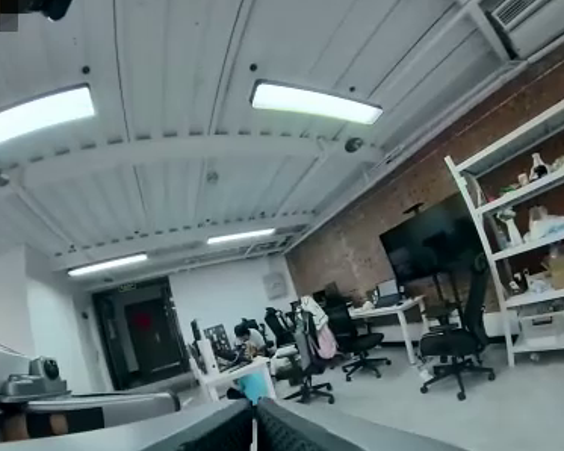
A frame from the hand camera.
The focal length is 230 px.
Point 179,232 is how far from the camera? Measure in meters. Looking through the camera, point 179,232 is about 3.498 m away.
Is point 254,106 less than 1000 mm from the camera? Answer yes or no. no
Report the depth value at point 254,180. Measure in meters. Point 254,180 lies at roughly 3.142 m from the camera.
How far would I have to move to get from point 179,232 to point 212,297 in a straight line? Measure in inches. The real-world distance between point 179,232 and point 212,297 is approximately 63.3 in.
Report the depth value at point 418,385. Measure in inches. The distance from the camera to point 418,385 is 68.8 in.
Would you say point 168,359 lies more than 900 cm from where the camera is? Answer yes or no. no
